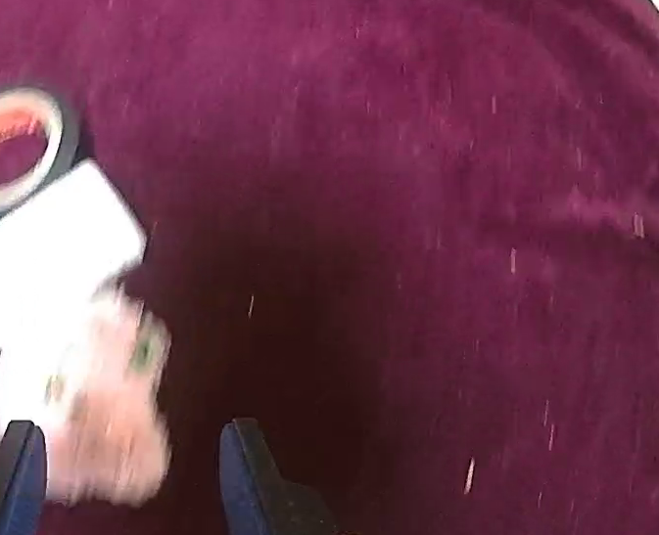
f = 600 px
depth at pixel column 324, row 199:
8 inches
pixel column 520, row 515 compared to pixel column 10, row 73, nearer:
Pixel column 520, row 515
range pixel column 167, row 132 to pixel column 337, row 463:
5 inches
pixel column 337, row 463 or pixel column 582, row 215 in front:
Pixel column 337, row 463
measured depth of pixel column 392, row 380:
7 inches
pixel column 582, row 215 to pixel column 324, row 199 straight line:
4 inches
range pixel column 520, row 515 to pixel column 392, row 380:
2 inches
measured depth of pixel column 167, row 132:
8 inches
